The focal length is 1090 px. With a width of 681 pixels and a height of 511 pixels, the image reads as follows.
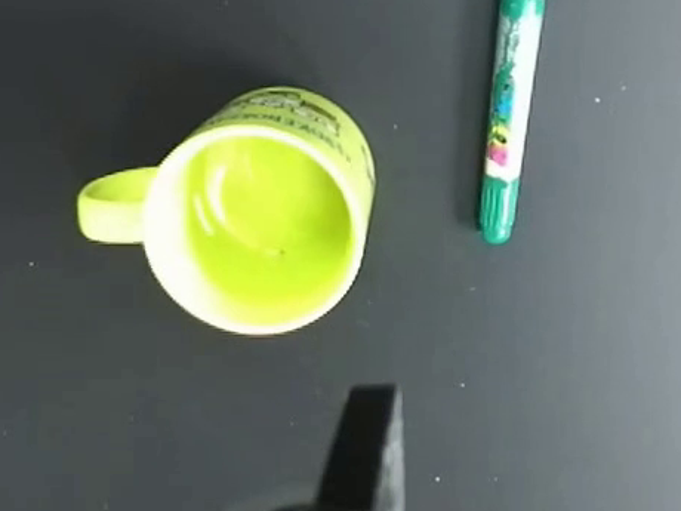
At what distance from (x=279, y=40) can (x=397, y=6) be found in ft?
0.184

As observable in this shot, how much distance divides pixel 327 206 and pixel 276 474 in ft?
0.501

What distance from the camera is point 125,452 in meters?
0.583

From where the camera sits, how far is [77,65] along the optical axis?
52.1 cm

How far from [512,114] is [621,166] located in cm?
6.3

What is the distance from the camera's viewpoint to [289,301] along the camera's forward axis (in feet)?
1.526

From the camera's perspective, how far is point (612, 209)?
0.517 m

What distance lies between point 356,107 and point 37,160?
5.97 inches

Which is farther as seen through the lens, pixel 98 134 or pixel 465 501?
pixel 465 501

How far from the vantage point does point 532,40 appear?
1.572 feet

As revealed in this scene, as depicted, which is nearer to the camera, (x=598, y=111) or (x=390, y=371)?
(x=598, y=111)

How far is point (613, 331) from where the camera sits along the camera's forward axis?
536mm

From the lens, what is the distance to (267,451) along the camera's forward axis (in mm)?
575

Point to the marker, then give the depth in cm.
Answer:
[510, 111], 48.8 cm

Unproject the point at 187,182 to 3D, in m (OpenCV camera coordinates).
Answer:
(-0.064, -0.031, 0.479)

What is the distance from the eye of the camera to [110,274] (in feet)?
1.812

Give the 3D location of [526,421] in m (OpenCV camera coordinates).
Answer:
(0.097, 0.087, 0.556)

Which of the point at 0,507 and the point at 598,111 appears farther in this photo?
the point at 0,507
